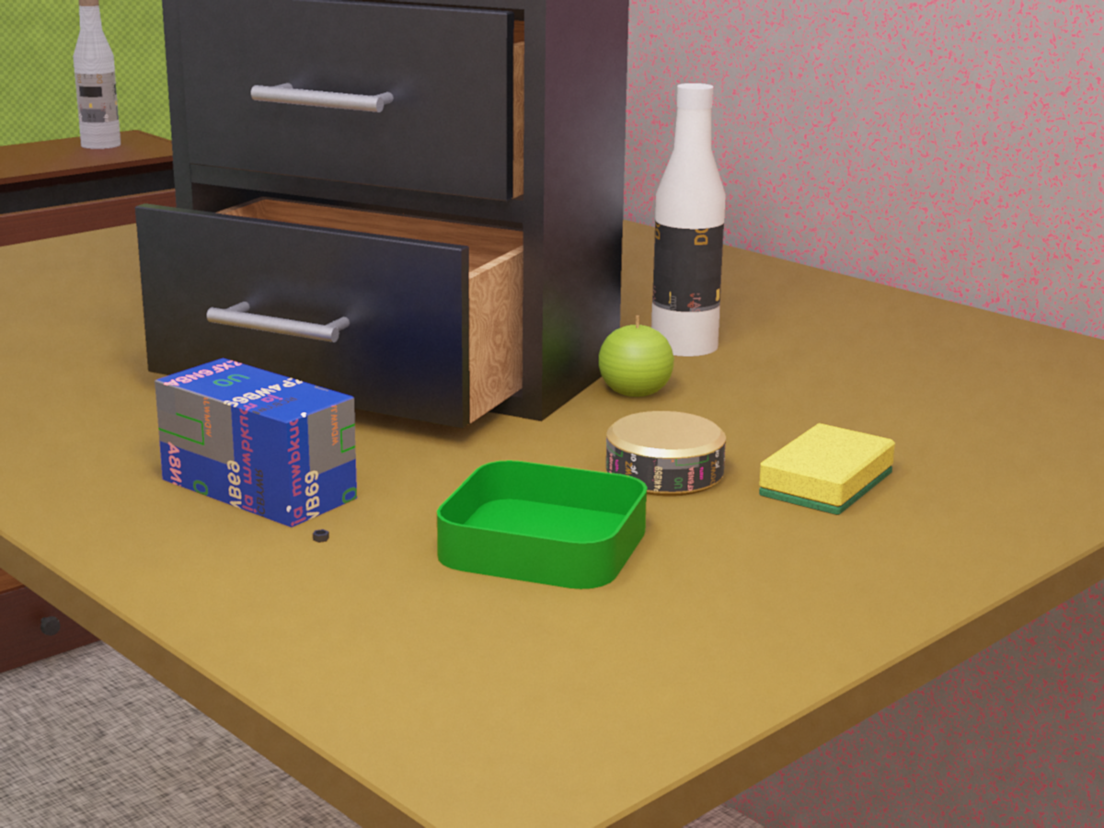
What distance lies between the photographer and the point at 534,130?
3.888 feet

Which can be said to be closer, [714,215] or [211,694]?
[211,694]

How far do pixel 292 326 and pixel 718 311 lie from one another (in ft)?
1.357

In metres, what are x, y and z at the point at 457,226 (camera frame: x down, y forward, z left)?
(-0.154, 1.328, 0.078)

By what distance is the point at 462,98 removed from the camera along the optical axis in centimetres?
118.9

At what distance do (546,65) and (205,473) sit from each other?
0.380 meters

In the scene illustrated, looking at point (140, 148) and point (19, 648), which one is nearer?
point (19, 648)

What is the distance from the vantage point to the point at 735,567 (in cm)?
102.1

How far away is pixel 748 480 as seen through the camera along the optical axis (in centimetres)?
115.5

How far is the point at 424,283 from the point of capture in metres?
1.168

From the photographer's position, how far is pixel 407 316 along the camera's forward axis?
118.3 centimetres

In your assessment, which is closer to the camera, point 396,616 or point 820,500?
point 396,616

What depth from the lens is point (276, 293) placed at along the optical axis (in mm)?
1227

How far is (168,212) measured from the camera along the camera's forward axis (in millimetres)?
1246

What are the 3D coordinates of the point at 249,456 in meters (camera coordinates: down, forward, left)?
(0.029, 1.075, 0.202)

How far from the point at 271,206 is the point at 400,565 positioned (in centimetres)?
49.4

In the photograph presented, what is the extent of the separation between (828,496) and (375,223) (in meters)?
0.480

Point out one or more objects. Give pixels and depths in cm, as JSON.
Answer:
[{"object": "box", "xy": [258, 441], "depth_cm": 106.5}, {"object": "bottle", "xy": [689, 232], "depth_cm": 138.0}]
